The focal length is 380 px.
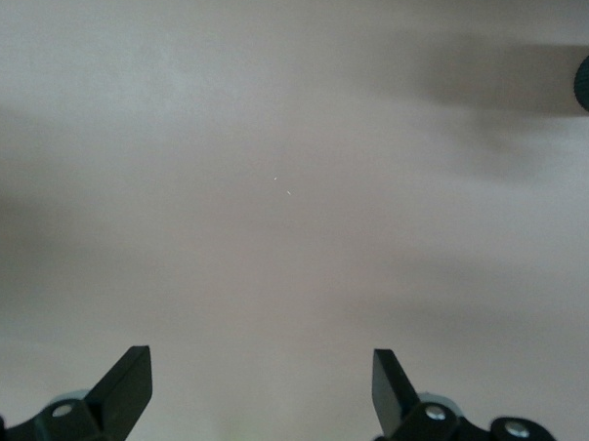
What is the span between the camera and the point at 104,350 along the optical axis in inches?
26.02

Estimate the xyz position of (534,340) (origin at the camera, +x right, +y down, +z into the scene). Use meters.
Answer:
(0.394, 0.197, 0.619)

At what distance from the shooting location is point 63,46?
569 millimetres

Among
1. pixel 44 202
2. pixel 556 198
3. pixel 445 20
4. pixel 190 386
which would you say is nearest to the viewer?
pixel 445 20

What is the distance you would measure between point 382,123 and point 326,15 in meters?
0.175

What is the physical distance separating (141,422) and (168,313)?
227 mm

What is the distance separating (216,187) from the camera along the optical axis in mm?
598

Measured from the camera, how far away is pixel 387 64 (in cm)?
55.3

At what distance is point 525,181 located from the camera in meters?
0.574

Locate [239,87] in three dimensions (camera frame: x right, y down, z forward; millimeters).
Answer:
(-83, -201, 568)

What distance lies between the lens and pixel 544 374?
0.629 meters

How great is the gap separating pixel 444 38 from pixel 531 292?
0.416 meters

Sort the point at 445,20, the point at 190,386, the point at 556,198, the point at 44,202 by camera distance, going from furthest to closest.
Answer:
the point at 190,386 → the point at 44,202 → the point at 556,198 → the point at 445,20

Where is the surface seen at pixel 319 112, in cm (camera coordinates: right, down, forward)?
(3.8, -16.3, 57.0)

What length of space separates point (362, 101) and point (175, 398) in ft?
1.965

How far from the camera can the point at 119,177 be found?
60.2 centimetres

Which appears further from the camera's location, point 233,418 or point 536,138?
point 233,418

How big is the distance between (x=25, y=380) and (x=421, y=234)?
747 millimetres

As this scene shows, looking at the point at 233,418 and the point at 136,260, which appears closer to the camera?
the point at 136,260

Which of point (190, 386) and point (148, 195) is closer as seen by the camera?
point (148, 195)

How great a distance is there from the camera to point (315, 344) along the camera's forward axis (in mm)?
639

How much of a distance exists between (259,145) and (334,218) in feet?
0.532

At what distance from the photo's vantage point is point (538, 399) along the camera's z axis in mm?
638
